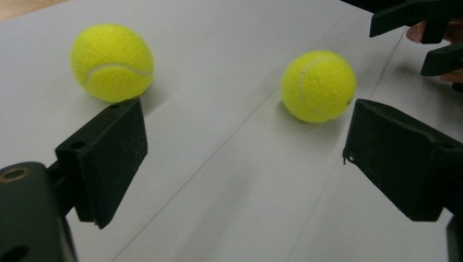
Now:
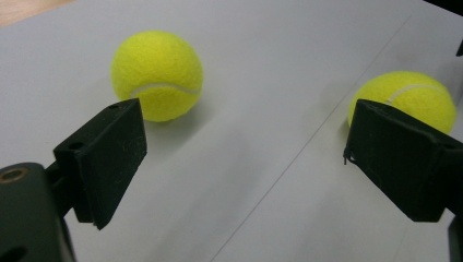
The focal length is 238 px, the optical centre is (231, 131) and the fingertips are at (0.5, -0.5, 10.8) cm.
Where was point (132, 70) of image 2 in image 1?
[87, 53]
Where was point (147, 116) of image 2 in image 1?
[104, 95]
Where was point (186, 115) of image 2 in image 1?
[140, 96]
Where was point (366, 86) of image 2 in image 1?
[290, 65]
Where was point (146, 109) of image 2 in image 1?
[102, 87]
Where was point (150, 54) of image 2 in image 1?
[102, 39]
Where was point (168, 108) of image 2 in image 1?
[121, 86]
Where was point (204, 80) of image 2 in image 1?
[155, 65]
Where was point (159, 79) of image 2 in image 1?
[110, 60]
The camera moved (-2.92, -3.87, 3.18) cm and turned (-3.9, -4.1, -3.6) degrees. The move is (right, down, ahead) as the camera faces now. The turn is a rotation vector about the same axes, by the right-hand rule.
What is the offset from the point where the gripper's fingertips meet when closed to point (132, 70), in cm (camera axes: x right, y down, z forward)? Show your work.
In image 1: (87, 53)
Lens distortion: small
With the camera's turn undone = (87, 53) rotated by (3.9, 4.1, 3.6) degrees = (112, 30)
Disparity in y = 30 - 70 = -40 px
Pixels from centre = 30 - 131 = -101 px
Depth = (focal length * move down - pixels from centre * move ahead) / disparity = (238 * (-3.87) - (-101) * 3.18) / (-40) = (-921.06 - (-321.18)) / (-40) = -599.88 / (-40) = 15.0 cm
Right of the camera = (x - centre x) * depth / focal length = (132 - 231) * 15.0 / 238 = -6.2 cm
Down from the camera = (y - centre y) * depth / focal length = (70 - 131) * 15.0 / 238 = -3.8 cm
From the fingertips = (right, down, depth) - fingertips = (-6.2, -3.8, 15.0) - (0.5, -0.5, 10.8) = (-6.7, -3.3, 4.2) cm
Between the fingers? no
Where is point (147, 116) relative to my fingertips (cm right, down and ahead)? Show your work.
In image 1: (104, 95)
Lens distortion: small
With the camera's turn undone = (104, 95) rotated by (3.9, 4.1, 3.6) degrees = (126, 73)
Disparity in y = 73 - 116 = -43 px
Pixels from centre = 73 - 131 = -58 px
Depth = (focal length * move down - pixels from centre * move ahead) / disparity = (238 * (-3.87) - (-58) * 3.18) / (-43) = (-921.06 - (-184.44)) / (-43) = -736.62 / (-43) = 17.1 cm
Right of the camera = (x - centre x) * depth / focal length = (147 - 231) * 17.1 / 238 = -6.0 cm
Down from the camera = (y - centre y) * depth / focal length = (116 - 131) * 17.1 / 238 = -1.1 cm
From the fingertips = (right, down, depth) - fingertips = (-6.0, -1.1, 17.1) - (0.5, -0.5, 10.8) = (-6.5, -0.6, 6.3) cm
Between the fingers? no
